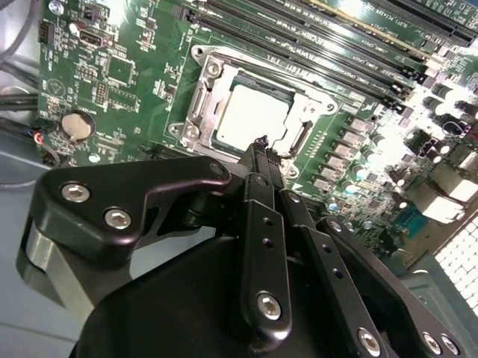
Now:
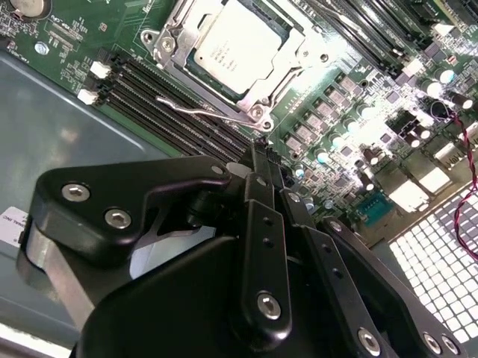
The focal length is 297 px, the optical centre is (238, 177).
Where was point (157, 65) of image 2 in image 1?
[187, 149]
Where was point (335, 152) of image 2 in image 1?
[362, 180]
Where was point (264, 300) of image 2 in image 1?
on the gripper
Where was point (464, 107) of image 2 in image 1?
[476, 117]
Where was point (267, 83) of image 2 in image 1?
[284, 141]
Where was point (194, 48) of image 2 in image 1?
[215, 130]
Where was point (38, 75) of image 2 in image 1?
hidden
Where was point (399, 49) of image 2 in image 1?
[398, 85]
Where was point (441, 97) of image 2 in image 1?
[453, 111]
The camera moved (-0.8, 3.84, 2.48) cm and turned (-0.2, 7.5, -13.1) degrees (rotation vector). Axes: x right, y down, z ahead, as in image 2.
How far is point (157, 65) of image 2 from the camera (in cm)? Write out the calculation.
In image 1: (187, 149)
Lens distortion: small
Corrected for the turn = (187, 149) rotated by (0.2, -7.5, 13.1) degrees = (154, 131)
Parallax in y = 131 - 65 = 66 px
Pixels from centre = 131 - 177 = -46 px
Depth = (focal length * move down - pixels from centre * move ahead) / parallax = (297 * 3.84 - (-46) * 2.48) / 66 = (1140.48 - (-114.08)) / 66 = 1254.56 / 66 = 19.0 cm
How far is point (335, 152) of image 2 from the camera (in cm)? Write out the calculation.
In image 1: (362, 180)
Lens distortion: small
Corrected for the turn = (362, 180) rotated by (0.2, -7.5, 13.1) degrees = (315, 201)
Parallax in y = 201 - 152 = 49 px
Pixels from centre = 201 - 177 = 24 px
Depth = (focal length * move down - pixels from centre * move ahead) / parallax = (297 * 3.84 - 24 * 2.48) / 49 = (1140.48 - 59.52) / 49 = 1080.96 / 49 = 22.1 cm
